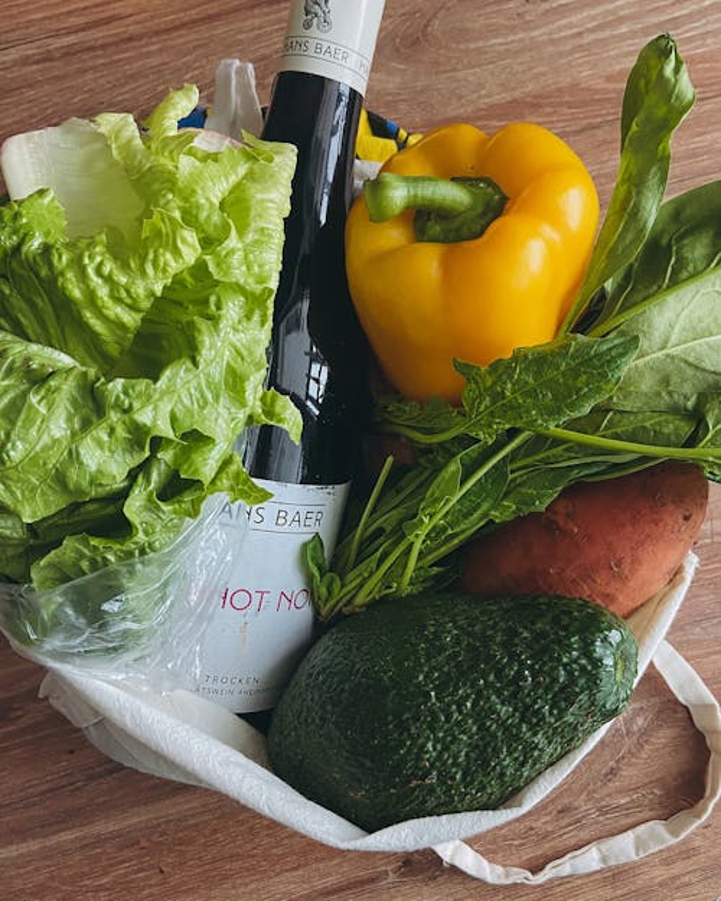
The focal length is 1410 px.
How wide is the yellow bell pepper from the gripper's point of view? Tell me briefly. I'd estimate 83 mm.
How wide must the gripper open to fit around the avocado? Tell me briefly. My estimate is 76 mm.
Can u tell how long the avocado is
Tell me briefly. I make the avocado about 130 mm.
real length of the green pepper stem located at 436,205? Tell me briefly. Looks like 48 mm.
How long is it, the white label located at 267,594? Tell me briefly. Best guess, 85 mm.
